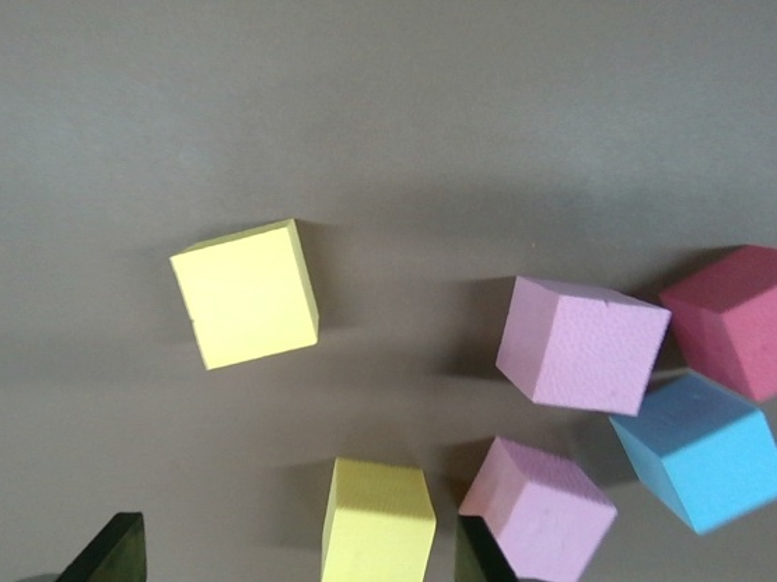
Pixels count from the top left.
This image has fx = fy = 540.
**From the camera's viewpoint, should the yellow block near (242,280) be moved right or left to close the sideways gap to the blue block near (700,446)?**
right

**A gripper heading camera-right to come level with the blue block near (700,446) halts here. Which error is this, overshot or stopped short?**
stopped short

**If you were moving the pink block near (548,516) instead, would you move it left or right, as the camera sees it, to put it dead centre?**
left

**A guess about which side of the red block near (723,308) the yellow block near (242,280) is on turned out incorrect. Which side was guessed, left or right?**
right

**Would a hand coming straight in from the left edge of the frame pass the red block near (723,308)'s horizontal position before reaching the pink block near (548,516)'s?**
no

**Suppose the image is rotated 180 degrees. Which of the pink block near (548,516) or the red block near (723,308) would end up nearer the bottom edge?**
the red block

